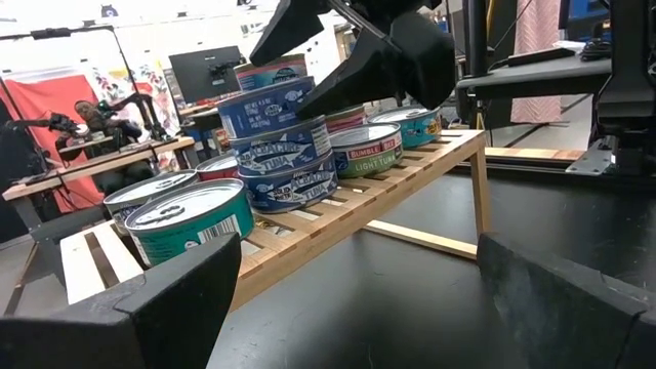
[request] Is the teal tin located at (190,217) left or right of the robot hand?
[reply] left
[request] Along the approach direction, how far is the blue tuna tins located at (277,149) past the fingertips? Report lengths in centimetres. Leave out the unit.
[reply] 14.9
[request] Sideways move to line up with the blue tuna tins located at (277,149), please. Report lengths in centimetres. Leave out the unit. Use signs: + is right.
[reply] -5.1
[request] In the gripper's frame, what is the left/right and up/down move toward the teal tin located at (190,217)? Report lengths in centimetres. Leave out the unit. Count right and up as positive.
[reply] -10.0, -3.4
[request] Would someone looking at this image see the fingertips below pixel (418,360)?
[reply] no
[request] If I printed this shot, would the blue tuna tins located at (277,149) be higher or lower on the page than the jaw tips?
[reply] higher
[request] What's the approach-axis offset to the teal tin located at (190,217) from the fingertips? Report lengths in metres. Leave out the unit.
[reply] 0.094
